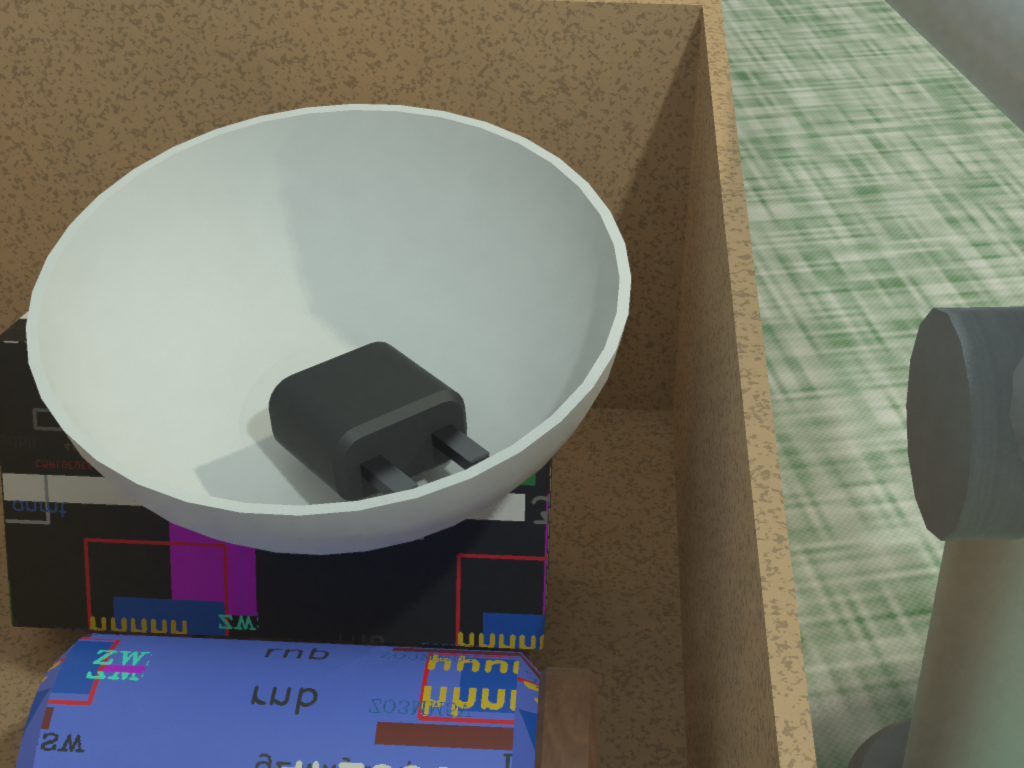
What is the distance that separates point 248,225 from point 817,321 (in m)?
0.307

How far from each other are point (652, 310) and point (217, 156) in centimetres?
20.6

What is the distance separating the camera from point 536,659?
0.565 m

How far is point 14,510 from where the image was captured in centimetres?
53.9

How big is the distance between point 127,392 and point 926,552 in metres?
0.292

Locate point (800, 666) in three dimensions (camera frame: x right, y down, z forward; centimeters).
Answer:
(5.3, 5.2, 32.1)

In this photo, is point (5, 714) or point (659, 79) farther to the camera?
point (659, 79)

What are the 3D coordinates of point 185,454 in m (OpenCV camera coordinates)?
(-0.090, 0.019, 0.481)

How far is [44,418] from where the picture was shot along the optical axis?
52.9 centimetres

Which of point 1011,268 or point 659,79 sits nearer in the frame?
point 659,79

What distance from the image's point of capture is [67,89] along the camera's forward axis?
0.620 meters

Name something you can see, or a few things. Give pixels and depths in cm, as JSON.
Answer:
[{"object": "plug", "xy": [371, 422], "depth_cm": 45.0}]

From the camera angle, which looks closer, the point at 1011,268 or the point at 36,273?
the point at 36,273

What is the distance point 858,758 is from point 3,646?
27.5 cm

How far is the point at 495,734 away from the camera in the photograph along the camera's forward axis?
41.6 centimetres

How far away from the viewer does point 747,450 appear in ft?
1.241

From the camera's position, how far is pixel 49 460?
0.533 m

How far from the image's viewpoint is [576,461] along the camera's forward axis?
2.150 ft
